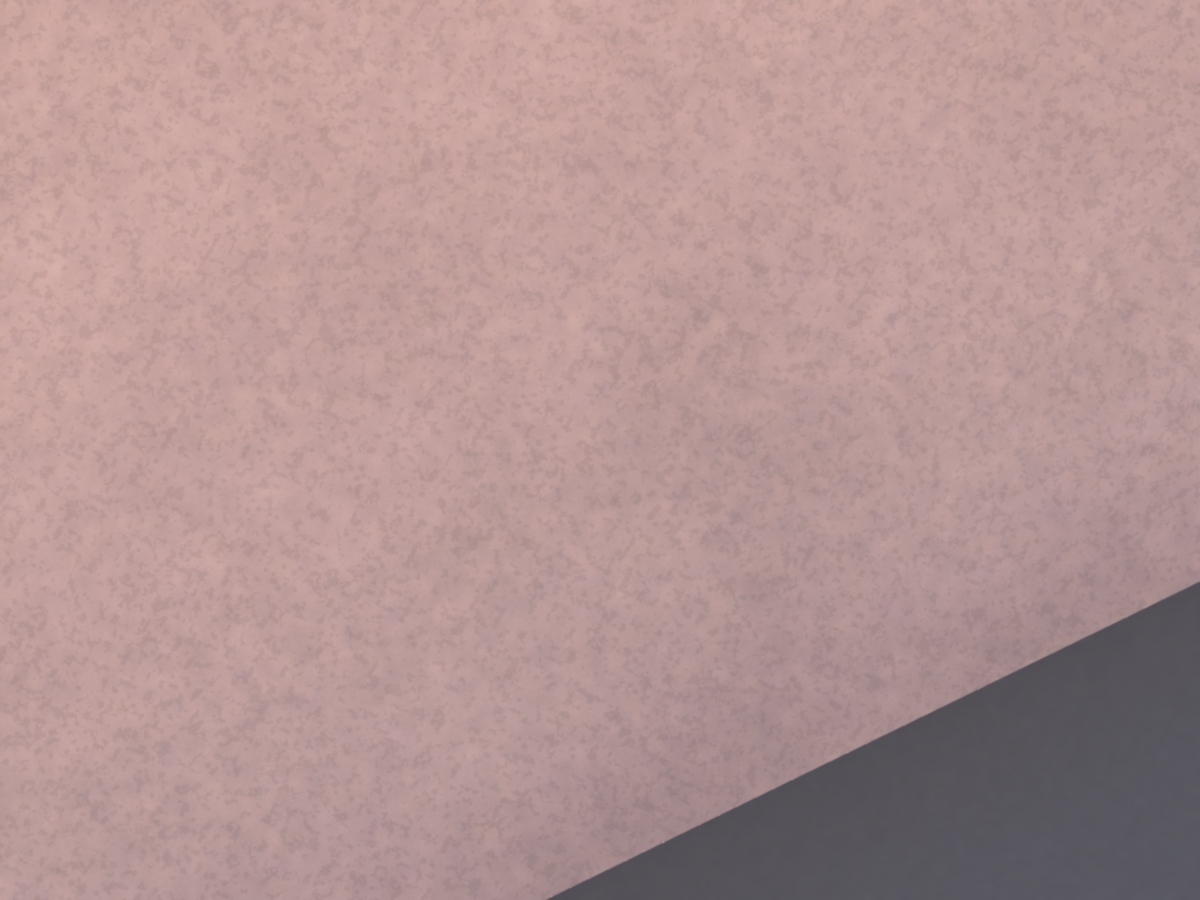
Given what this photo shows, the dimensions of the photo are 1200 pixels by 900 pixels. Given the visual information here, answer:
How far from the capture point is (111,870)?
2.913 ft

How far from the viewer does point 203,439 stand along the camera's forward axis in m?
0.867

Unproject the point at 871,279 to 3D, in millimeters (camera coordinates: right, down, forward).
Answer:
(48, -30, 877)

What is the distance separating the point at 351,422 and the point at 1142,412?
14.2cm

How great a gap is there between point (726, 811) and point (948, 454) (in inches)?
3.03

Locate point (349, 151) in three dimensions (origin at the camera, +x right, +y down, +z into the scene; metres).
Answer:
(-0.043, -0.051, 0.855)

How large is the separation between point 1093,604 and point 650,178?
116mm

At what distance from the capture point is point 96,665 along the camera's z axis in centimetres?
87.6

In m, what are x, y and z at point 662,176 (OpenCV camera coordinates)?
(0.011, -0.047, 0.866)

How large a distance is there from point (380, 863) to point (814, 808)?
79 mm

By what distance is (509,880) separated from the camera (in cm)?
90.1

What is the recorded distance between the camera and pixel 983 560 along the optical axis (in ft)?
2.942

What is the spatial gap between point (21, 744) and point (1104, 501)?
0.650ft

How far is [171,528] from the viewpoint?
871 mm

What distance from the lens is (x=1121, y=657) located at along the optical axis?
35.06 inches

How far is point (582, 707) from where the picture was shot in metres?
0.893

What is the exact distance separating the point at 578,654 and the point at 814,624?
0.141ft

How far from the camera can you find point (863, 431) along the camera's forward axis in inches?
34.87
